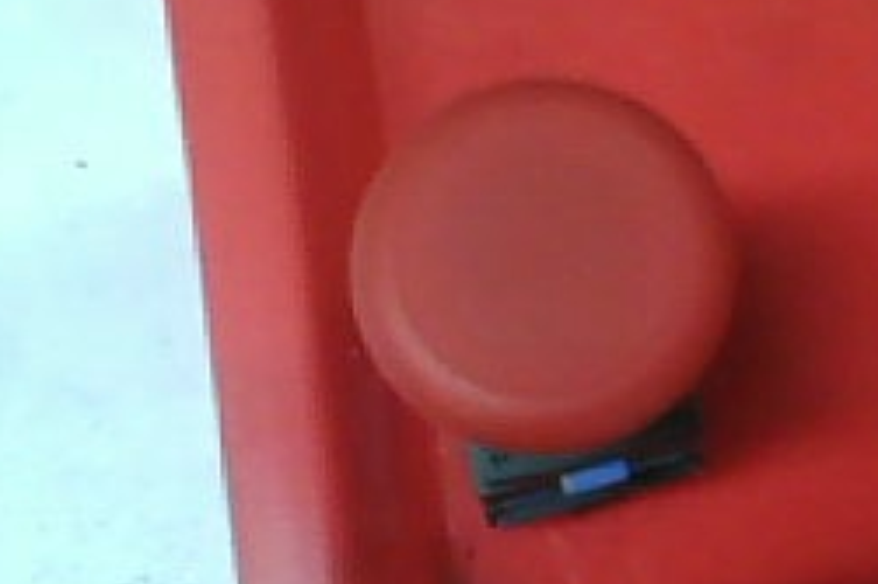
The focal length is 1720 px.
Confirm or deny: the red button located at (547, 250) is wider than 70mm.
no

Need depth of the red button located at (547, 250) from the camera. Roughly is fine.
about 166mm

